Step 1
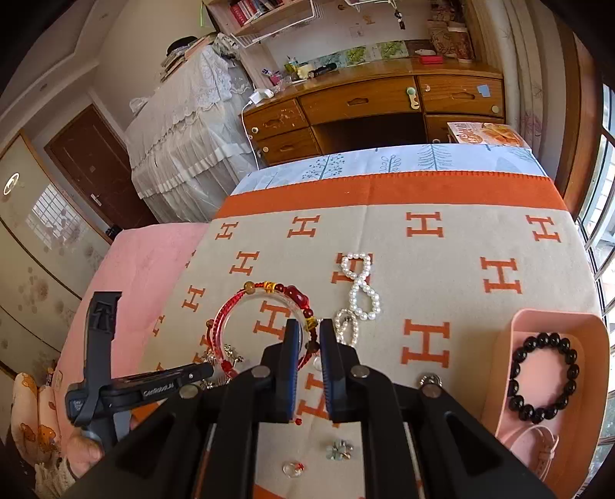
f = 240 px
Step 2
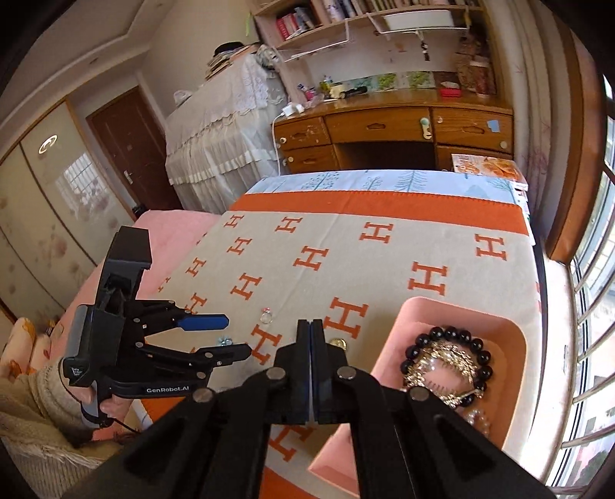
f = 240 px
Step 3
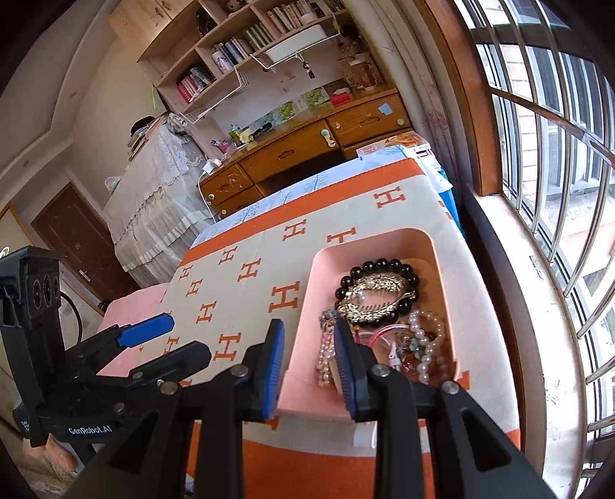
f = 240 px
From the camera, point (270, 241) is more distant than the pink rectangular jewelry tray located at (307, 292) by 207 mm.
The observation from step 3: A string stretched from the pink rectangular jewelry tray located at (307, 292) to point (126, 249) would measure 2296 mm.
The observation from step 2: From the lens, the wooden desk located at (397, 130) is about 808 mm away.
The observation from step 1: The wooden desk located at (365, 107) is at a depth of 757 mm.
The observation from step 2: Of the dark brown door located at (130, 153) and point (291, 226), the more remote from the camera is the dark brown door located at (130, 153).
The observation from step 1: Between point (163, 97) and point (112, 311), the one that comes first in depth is point (112, 311).
